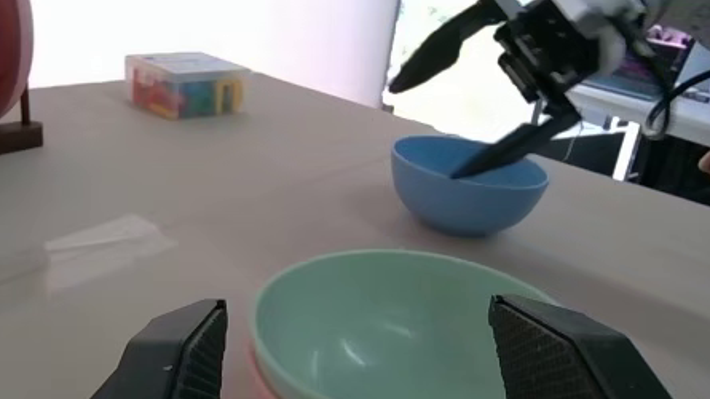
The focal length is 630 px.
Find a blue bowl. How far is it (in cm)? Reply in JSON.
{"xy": [474, 206], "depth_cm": 48.5}
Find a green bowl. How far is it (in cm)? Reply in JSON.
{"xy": [372, 340], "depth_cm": 30.7}
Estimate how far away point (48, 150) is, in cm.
59.9
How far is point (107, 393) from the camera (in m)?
0.071
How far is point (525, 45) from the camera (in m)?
0.395
